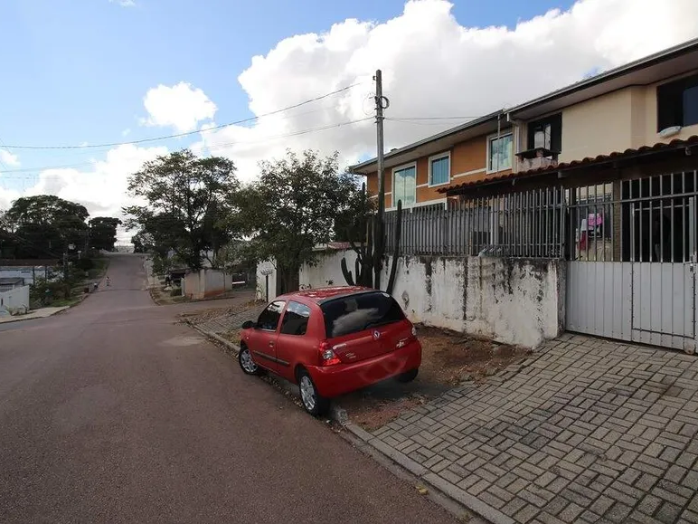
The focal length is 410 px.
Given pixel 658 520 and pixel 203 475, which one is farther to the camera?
pixel 203 475

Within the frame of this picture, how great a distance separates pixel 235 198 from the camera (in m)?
12.6

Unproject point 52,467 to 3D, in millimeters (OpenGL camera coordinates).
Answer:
(-2791, -1938, -4039)

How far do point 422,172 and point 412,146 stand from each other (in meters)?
1.54

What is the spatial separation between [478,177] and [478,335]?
8802 millimetres

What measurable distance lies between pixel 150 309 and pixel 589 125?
24.3 m

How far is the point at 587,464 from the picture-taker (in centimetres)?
344

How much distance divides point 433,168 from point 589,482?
15.1 m

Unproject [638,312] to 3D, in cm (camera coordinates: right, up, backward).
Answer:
(408, -71, -566)

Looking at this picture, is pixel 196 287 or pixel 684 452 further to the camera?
pixel 196 287

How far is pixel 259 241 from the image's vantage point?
41.5 ft

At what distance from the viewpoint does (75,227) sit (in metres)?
69.2

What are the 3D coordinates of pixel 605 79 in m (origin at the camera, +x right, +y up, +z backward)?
(6.41, 4.56, -10.09)

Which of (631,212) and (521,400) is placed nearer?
(521,400)

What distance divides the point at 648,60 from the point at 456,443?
9815mm

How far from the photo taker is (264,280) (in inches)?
826

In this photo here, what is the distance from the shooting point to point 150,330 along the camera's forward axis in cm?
1466

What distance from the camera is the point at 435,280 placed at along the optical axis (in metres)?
8.66

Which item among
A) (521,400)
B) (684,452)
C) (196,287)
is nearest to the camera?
(684,452)

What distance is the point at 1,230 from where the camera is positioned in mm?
61383

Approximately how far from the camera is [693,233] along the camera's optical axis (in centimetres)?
509

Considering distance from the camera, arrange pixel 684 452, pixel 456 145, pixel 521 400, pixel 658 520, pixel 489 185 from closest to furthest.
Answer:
pixel 658 520 < pixel 684 452 < pixel 521 400 < pixel 489 185 < pixel 456 145

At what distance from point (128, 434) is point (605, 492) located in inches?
188
